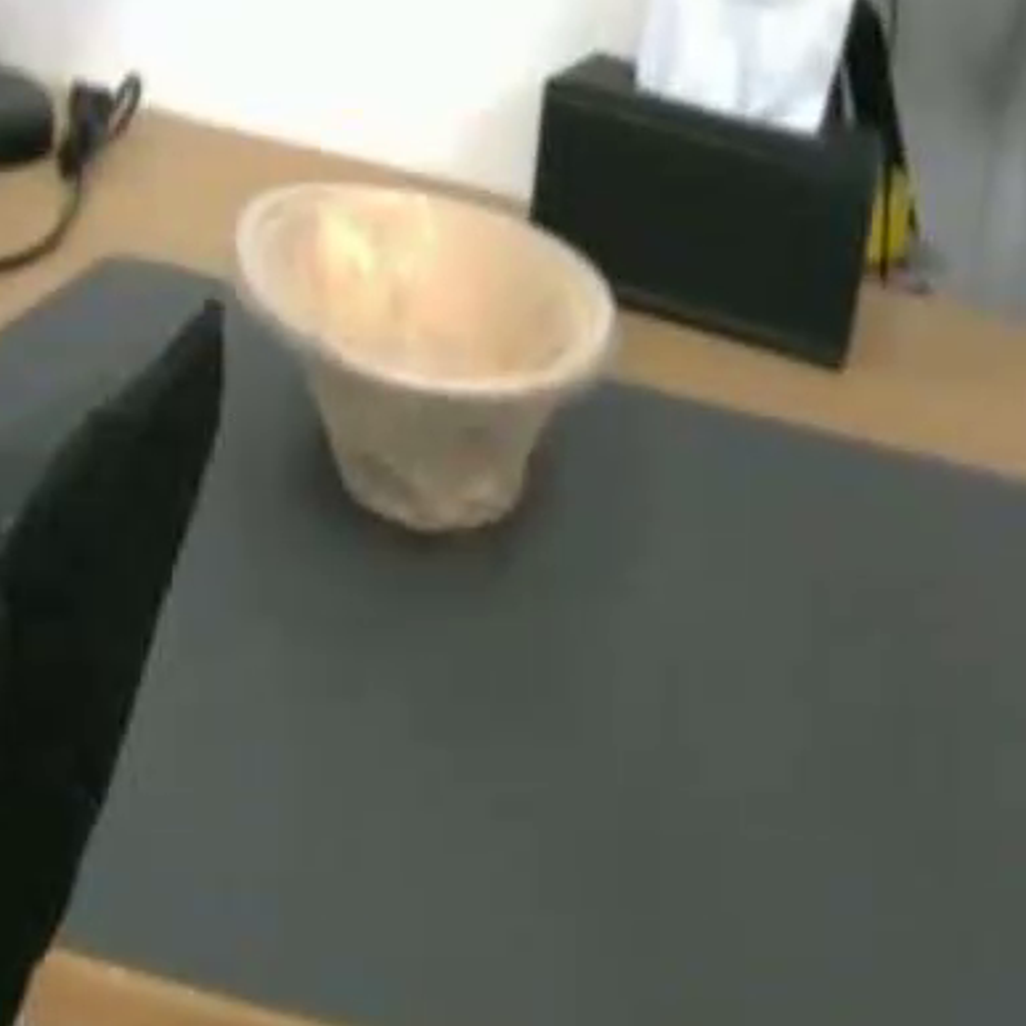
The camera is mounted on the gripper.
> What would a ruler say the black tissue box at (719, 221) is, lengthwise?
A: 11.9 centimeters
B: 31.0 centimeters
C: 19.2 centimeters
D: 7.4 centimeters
C
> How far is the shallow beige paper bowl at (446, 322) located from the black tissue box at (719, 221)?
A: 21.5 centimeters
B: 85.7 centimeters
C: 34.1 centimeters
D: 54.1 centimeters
A
